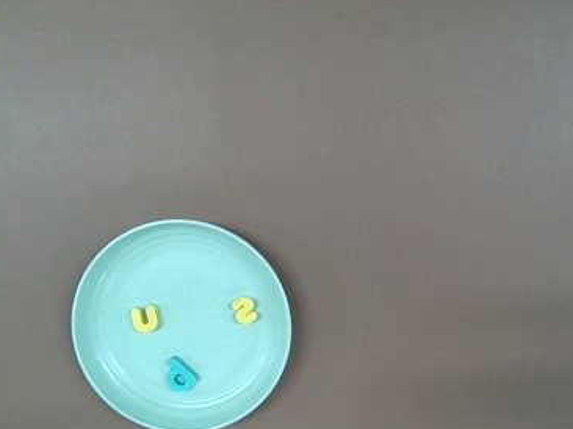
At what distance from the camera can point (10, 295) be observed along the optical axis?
22.64 inches

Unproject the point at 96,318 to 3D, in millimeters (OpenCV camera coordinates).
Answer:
(-175, 97, 560)

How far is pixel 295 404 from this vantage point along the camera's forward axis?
566 millimetres

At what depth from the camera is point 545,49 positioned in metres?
0.54

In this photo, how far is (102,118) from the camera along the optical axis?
1.844ft

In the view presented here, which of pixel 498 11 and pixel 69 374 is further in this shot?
pixel 69 374

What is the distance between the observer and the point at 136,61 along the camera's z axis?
558 mm

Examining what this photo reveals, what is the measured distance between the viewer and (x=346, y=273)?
55.8 cm

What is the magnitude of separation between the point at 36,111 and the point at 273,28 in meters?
0.23

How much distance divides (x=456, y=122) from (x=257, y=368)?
28.8cm

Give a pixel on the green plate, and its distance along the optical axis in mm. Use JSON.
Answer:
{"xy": [105, 365], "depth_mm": 564}

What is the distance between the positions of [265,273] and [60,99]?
0.791ft

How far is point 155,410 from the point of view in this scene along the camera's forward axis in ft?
1.84

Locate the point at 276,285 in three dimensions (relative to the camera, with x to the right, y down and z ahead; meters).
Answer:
(-0.009, 0.064, 0.537)

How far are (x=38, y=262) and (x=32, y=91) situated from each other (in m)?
0.15

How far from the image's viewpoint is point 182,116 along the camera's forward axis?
558mm
